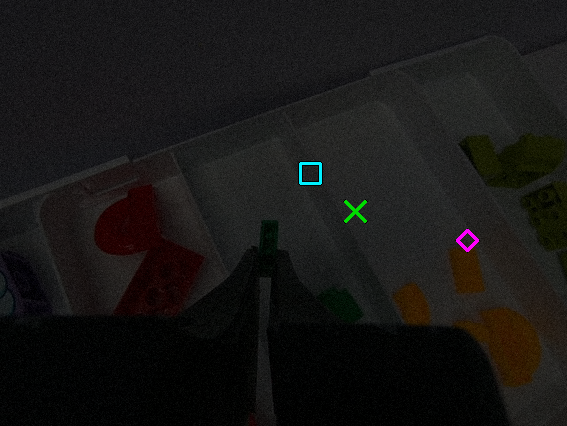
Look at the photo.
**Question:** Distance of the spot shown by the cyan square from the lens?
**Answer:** approx. 0.238 metres

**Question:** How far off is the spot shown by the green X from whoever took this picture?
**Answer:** approx. 0.256 metres

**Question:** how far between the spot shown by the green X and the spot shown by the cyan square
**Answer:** approx. 0.047 metres

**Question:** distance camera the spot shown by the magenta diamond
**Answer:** approx. 0.261 metres

